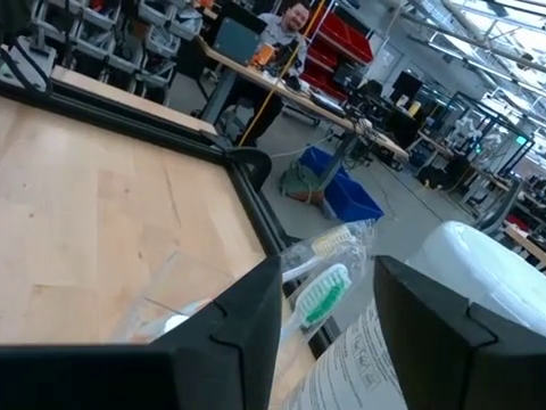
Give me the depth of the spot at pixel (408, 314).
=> 8.0 cm.
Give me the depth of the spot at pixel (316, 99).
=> 246.8 cm.
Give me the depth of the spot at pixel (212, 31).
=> 204.2 cm.
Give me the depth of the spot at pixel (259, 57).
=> 221.9 cm.
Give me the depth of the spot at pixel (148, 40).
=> 192.8 cm.
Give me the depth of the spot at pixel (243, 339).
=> 6.0 cm.
